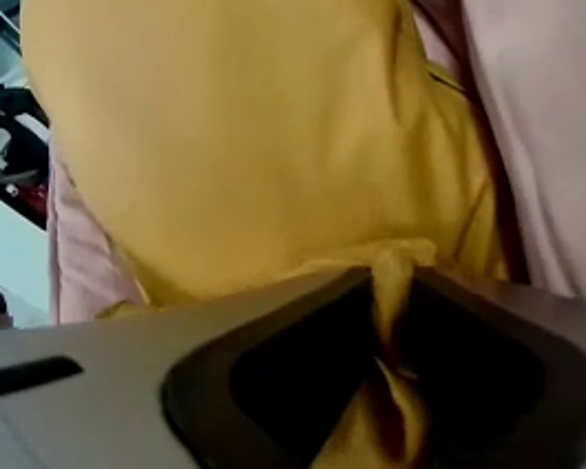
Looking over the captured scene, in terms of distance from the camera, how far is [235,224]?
166 millimetres

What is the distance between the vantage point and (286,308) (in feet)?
0.29

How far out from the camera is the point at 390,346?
114mm

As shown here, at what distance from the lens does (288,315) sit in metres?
0.09

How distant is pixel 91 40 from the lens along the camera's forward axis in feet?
0.49

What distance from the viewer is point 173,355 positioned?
70 millimetres

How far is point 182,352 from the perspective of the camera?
7.1 centimetres

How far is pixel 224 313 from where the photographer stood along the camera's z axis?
8.6 centimetres

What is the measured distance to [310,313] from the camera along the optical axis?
0.09m
